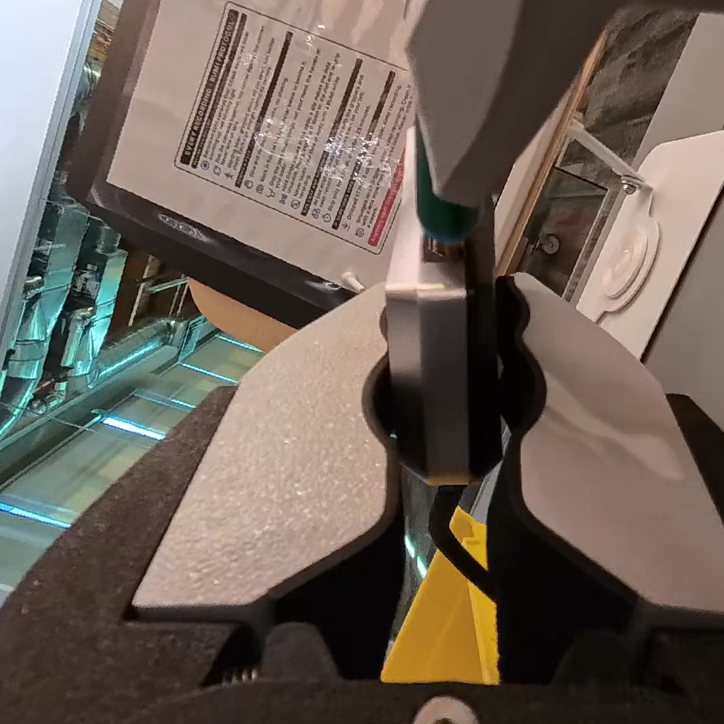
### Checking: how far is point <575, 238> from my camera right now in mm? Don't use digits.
two thousand eight hundred eighty-six millimetres

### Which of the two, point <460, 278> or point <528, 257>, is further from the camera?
point <528, 257>

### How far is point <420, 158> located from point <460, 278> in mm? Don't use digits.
nineteen millimetres

